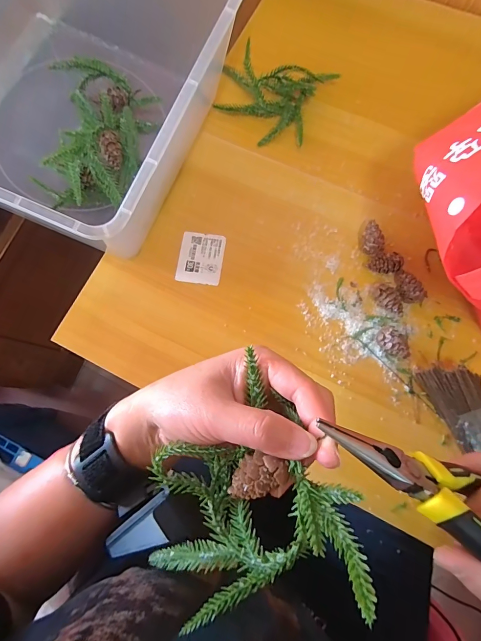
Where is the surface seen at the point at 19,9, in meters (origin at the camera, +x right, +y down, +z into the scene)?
(-0.256, -0.361, 0.395)

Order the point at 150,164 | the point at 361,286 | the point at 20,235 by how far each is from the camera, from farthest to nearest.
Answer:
1. the point at 20,235
2. the point at 361,286
3. the point at 150,164

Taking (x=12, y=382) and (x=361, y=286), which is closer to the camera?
(x=361, y=286)

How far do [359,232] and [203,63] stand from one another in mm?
218

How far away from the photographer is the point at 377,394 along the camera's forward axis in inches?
13.38

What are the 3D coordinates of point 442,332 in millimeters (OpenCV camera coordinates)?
(205, 12, 349)

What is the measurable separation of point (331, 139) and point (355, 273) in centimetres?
16.7

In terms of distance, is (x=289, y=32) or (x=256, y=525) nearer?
(x=256, y=525)

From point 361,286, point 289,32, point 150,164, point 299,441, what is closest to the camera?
point 299,441

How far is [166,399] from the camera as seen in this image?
196mm

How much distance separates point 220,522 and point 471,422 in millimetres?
252

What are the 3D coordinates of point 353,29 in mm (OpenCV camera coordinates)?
(150, -388, 456)

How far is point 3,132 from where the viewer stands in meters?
0.39

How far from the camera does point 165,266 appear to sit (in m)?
0.38

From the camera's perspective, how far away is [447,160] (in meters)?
0.25

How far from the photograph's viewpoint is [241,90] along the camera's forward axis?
42.2 centimetres

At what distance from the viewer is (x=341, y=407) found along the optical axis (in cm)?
34.0

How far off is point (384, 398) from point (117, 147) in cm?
36.9

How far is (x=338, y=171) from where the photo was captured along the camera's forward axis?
1.295 feet

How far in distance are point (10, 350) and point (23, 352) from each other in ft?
0.11

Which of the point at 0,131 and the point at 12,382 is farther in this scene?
the point at 12,382

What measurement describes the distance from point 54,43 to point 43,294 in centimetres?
38.8

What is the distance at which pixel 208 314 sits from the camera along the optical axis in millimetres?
367
